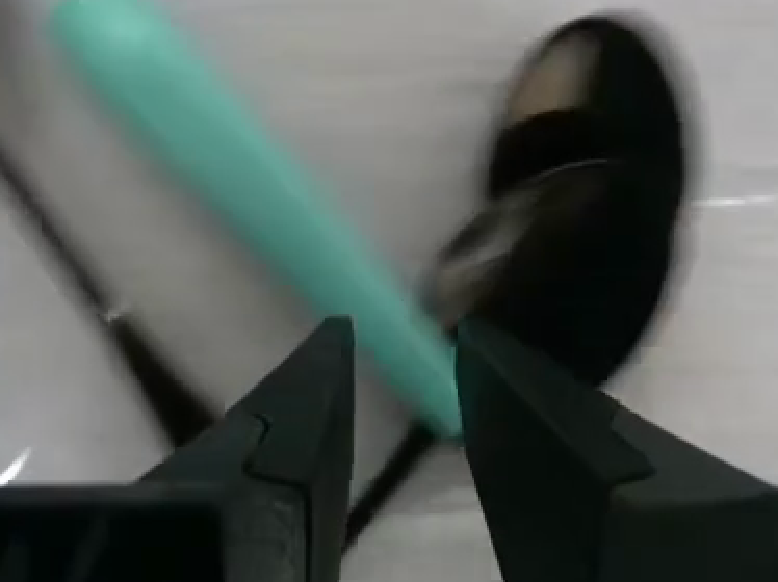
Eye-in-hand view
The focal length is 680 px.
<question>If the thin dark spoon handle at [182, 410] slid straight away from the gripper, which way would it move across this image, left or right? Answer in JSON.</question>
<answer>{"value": "left"}</answer>
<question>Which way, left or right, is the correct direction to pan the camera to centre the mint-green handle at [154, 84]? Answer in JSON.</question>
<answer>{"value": "left"}</answer>
